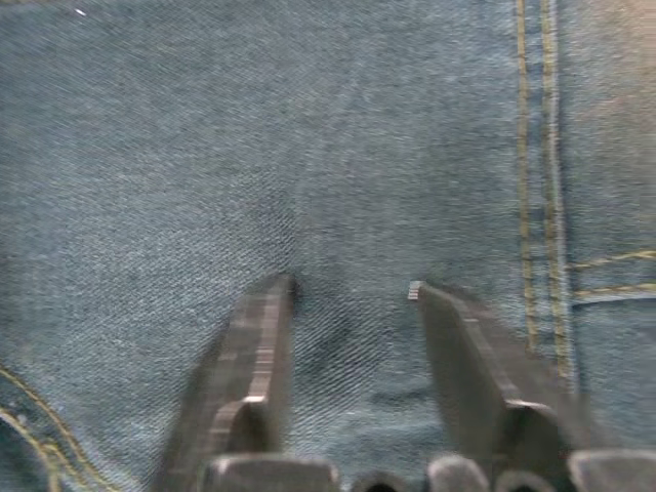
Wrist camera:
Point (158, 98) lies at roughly eleven centimetres from the camera.
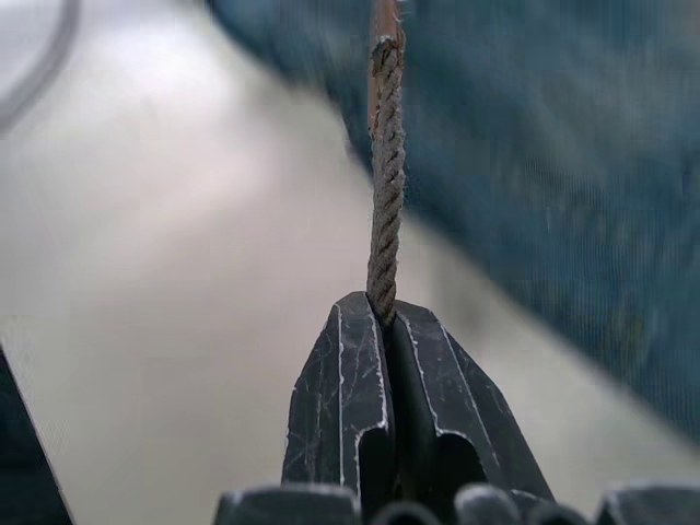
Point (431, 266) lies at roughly seventeen centimetres from the camera.
